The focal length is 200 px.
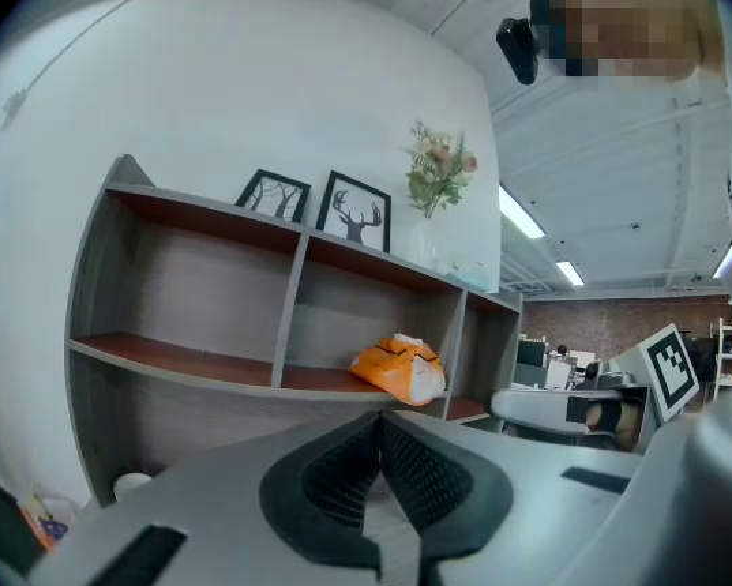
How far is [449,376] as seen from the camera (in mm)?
365

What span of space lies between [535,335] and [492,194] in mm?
5812

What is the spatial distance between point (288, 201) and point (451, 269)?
1.127 ft

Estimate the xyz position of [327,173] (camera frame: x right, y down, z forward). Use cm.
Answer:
(-8.9, -27.3, 43.6)

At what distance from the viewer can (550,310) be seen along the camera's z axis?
4302mm

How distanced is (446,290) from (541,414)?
326 millimetres

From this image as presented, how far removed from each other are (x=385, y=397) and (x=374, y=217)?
14.16 inches

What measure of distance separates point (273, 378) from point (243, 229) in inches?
8.50

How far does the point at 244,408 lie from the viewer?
0.327 meters

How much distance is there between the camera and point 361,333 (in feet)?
1.417

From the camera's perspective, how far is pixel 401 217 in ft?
1.658

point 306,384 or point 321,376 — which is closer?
point 306,384

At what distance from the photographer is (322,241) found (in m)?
0.287

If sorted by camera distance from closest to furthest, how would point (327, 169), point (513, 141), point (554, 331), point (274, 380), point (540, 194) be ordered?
point (274, 380)
point (327, 169)
point (513, 141)
point (540, 194)
point (554, 331)

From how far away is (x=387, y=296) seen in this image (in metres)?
0.464

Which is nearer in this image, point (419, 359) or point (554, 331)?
point (419, 359)

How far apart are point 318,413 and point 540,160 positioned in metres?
2.671

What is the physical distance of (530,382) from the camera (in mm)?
2011

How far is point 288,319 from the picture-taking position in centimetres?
25.4

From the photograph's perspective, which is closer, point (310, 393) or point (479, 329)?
point (310, 393)

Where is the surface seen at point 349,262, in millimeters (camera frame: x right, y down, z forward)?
(-29, -54, 362)

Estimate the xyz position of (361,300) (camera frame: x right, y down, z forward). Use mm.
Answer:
(-9, 16, 437)

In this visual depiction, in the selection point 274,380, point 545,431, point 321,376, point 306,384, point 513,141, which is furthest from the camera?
point 513,141
